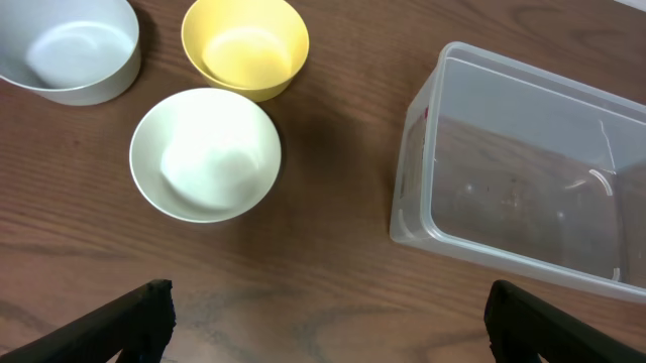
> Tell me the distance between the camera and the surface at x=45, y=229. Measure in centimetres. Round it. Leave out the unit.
27
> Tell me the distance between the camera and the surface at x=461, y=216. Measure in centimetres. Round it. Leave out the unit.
36
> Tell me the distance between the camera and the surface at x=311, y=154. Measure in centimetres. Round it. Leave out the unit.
34
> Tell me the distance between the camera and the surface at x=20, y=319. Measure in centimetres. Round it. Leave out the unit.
25
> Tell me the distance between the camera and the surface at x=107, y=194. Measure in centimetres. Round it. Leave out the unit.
29
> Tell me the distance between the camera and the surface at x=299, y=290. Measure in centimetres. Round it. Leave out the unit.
30
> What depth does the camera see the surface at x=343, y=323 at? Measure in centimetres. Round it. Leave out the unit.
30
